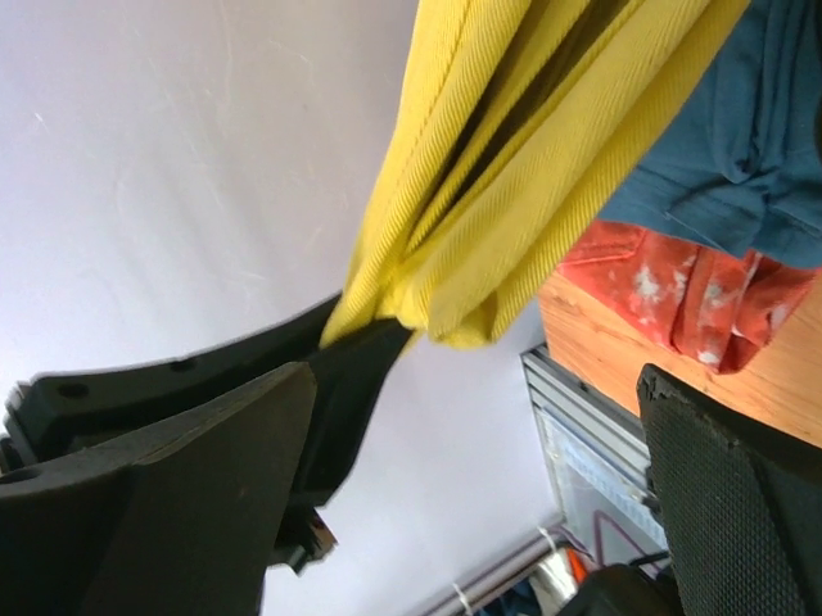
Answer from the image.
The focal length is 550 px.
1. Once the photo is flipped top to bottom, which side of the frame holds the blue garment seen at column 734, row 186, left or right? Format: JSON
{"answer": "right"}
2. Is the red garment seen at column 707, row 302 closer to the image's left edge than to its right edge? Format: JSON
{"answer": "no"}
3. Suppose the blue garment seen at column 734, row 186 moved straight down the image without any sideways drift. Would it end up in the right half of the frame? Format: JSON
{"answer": "yes"}
